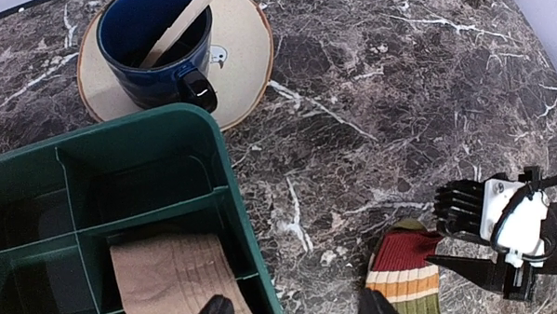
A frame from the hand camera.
If a robot that mixes up left and right were told to grab the one on the right in this view, which of the blue cup at (143, 11) or the striped sock at (402, 276) would it grab? the blue cup
To slip past the green tray at (79, 190) without contact, should the gripper travel along the left or right part of the frame? right
Working rightmost-first in the camera view, which should be grasped before the other, the striped sock at (402, 276) or the blue cup at (143, 11)? the striped sock
